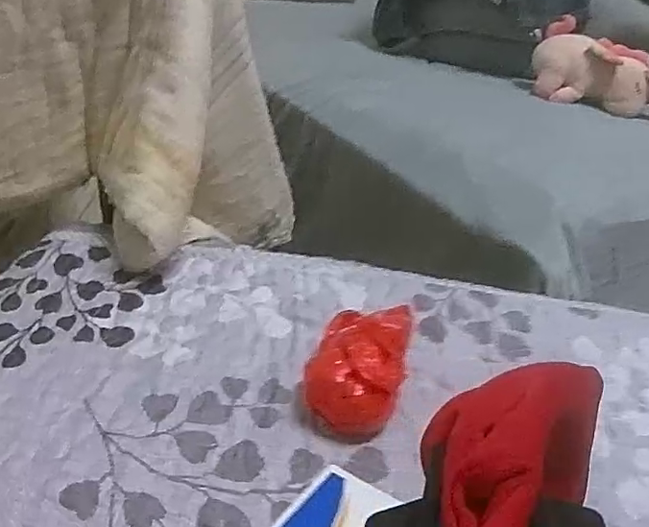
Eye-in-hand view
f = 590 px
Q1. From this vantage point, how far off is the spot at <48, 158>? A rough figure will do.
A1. About 46 cm from the camera.

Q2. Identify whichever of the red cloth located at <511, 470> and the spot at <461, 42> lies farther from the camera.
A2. It's the spot at <461, 42>.

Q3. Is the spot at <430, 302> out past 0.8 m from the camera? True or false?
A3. false

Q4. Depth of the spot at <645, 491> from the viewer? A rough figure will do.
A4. Estimated at 27 cm.

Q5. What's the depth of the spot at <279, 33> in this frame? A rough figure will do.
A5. 150 cm.

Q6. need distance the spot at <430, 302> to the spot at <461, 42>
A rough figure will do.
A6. Straight line: 116 cm.

